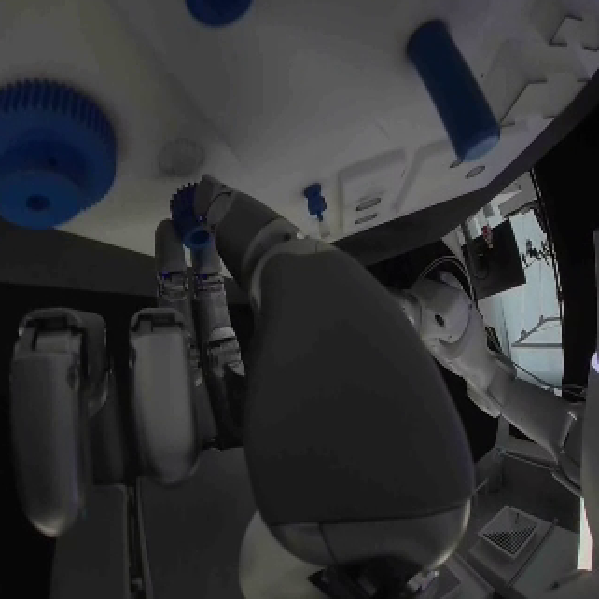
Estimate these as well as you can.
Q: Could you work out the distance between pixel <241, 88> and pixel <146, 191> (metres)? Leave out the unit.
A: 0.077
Q: Tell me the distance from the camera to pixel <146, 191>. Report lengths in metres. Leave out the unit.
A: 0.113
Q: which one closer to camera, pixel <333, 43> or pixel <482, 178>?
A: pixel <333, 43>
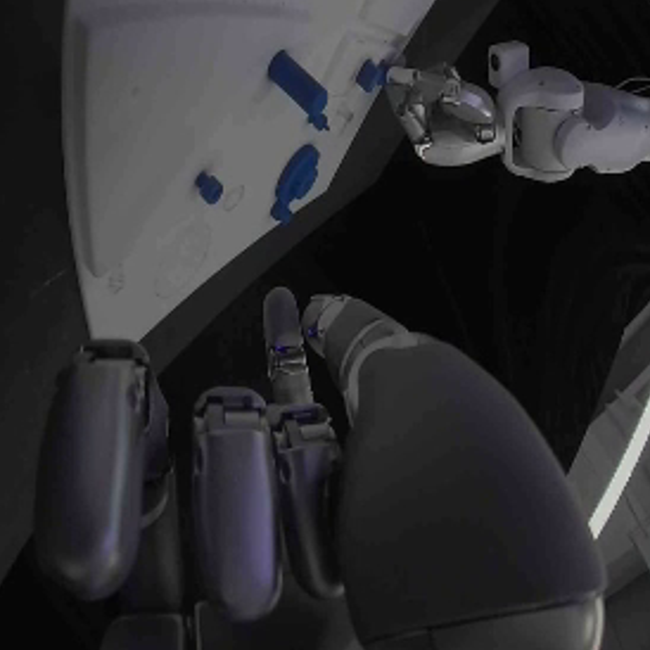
Q: Could you work out the distance between pixel <368, 74> and the board at <155, 69> (metres)? Leave out the unit.
A: 0.241
Q: Tell me the distance from the camera to the board at <155, 69>. Report lengths in metres. Leave out the unit.
A: 0.109
Q: which one closer to camera, pixel <368, 69> or pixel <523, 281>?
A: pixel <368, 69>
